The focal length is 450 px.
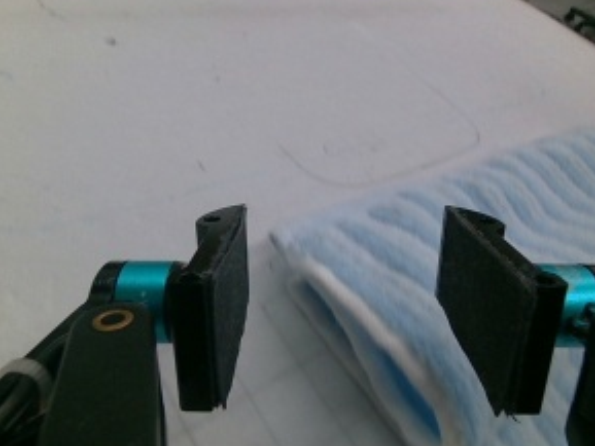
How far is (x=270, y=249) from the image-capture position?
171 millimetres

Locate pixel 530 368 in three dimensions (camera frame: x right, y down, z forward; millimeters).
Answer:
(38, 24, 72)

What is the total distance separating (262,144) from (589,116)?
0.299 metres

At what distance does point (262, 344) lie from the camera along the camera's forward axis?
5.69 inches

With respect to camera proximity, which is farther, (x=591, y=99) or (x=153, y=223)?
(x=591, y=99)

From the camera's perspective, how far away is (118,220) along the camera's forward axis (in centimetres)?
16.1

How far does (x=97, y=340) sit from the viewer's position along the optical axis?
0.203 feet

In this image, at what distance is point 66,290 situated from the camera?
0.138 meters

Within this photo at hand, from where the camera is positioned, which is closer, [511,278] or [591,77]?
[511,278]

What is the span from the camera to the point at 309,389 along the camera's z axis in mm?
139

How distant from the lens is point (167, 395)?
0.121 m

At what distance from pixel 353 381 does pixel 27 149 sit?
0.148 meters

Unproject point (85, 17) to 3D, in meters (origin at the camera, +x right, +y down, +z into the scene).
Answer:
(-0.117, -0.113, 0.244)

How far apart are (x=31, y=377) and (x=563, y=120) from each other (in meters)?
0.379

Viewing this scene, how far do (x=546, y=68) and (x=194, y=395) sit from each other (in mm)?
448

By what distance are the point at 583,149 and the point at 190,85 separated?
226mm

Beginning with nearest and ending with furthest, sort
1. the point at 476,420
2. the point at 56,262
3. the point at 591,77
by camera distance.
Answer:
the point at 476,420 < the point at 56,262 < the point at 591,77

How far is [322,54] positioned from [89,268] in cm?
21.3

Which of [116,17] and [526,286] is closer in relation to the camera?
[526,286]

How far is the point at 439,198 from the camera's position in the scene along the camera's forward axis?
0.205 meters

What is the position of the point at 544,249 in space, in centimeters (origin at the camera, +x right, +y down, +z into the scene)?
(11.4, 1.2, 20.5)

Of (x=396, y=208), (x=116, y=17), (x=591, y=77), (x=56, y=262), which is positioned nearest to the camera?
(x=56, y=262)

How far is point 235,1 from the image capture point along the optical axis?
31.2 cm
